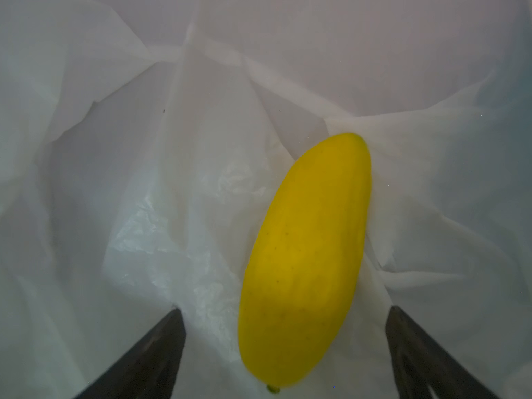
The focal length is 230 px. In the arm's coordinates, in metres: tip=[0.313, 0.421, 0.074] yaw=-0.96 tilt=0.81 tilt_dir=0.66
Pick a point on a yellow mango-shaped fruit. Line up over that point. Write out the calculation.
Yellow mango-shaped fruit: at (305, 260)
Going straight down, the gripper lands at: (283, 313)
Offset right in the image ≈ 0.011 m
Offset up in the image ≈ 0.023 m
Image right, in the arm's axes = (cos(yaw), sin(yaw)) = (cos(-0.96), sin(-0.96)) = (0.574, -0.819)
Image up, in the arm's axes = (-sin(yaw), cos(yaw)) = (0.819, 0.574)
Move = offset right * image right + offset up * image up = 0.011 * (0.574, -0.819) + 0.023 * (0.819, 0.574) = (0.025, 0.004) m
New position = tip + move = (0.313, 0.421) + (0.025, 0.004) = (0.338, 0.425) m
Length of the move = sqrt(0.025^2 + 0.004^2) = 0.025 m
Lined up before moving (within 0.02 m)? 0.025 >= 0.02, so no
